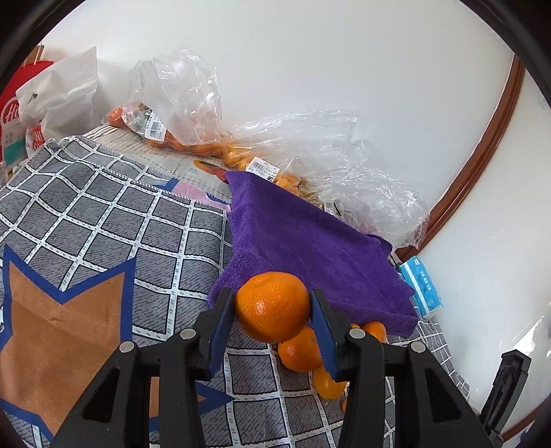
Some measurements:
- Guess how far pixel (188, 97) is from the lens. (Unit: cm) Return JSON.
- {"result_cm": 20.4}
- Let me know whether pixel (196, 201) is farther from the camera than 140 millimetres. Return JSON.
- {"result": true}
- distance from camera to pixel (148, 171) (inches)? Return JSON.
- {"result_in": 9.1}
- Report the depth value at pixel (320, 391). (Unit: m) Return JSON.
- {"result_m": 0.141}
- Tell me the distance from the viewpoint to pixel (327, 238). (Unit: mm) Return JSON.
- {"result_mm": 370}
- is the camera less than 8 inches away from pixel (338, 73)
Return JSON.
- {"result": false}
